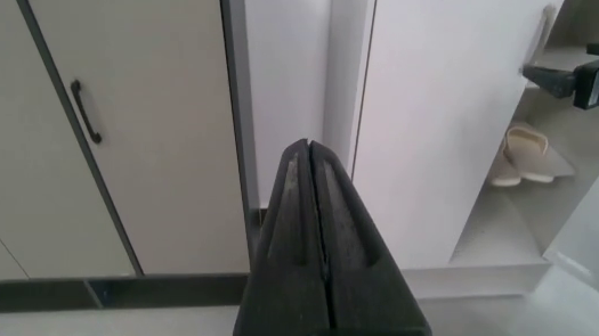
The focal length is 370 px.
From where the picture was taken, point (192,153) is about 65.5 centimeters away.
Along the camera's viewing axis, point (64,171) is 65.4 centimeters out.
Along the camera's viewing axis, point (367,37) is 55.9 centimeters out.
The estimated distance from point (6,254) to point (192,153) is 52.0 centimeters.
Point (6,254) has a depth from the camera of 77.9 centimeters.
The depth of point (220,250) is 82.5 centimeters.
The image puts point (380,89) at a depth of 61.2 centimeters.
